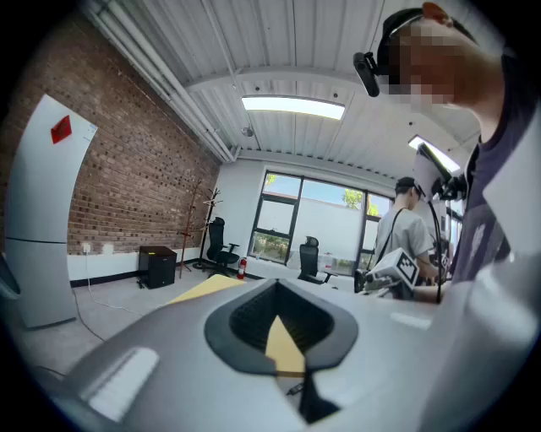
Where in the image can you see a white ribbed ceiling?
(280, 51)

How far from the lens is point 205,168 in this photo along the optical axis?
244.0cm

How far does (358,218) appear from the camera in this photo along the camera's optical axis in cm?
266.1

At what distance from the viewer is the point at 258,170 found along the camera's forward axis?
2.83 metres

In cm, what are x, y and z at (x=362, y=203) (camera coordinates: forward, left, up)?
(270.8, -211.9, 27.3)

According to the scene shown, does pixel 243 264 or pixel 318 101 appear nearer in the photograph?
pixel 318 101

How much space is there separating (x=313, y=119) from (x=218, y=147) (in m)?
1.80

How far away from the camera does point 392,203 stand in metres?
2.58

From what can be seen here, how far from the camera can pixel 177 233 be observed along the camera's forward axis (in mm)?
2012

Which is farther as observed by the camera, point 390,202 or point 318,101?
point 390,202

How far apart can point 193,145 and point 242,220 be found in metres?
1.78

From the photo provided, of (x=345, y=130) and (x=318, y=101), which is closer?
(x=318, y=101)

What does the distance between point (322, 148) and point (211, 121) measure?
2154 millimetres

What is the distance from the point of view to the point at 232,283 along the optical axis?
29.15 inches

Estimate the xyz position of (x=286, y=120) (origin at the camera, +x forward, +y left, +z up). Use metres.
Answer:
(1.783, -0.196, 1.544)

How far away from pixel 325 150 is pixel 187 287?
133.87 inches

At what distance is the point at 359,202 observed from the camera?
2.72m

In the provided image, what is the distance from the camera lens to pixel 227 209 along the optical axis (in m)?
2.76
